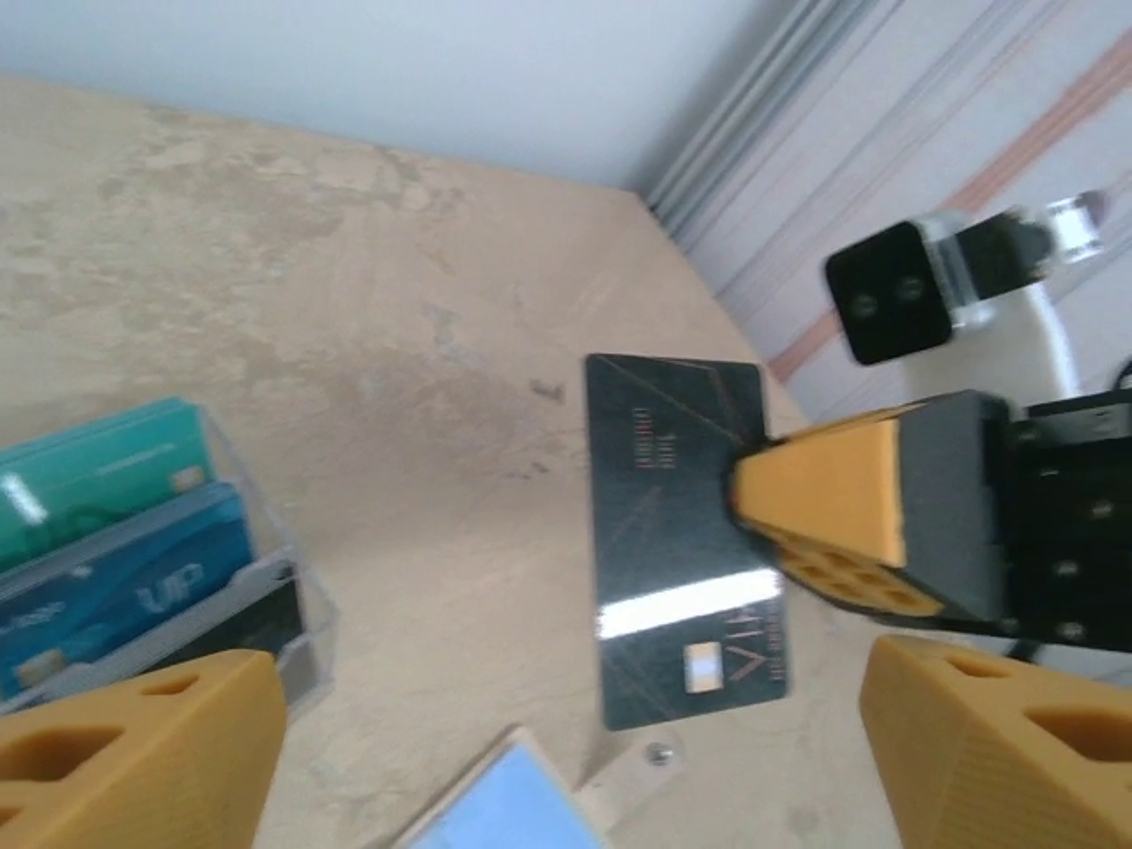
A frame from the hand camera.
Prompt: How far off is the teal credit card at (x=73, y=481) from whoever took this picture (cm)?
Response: 23.0 cm.

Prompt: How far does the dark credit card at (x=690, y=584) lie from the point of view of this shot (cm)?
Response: 16.3 cm.

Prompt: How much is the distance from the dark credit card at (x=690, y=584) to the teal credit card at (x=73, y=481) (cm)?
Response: 20.7 cm.

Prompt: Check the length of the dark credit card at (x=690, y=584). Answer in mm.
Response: 83 mm.

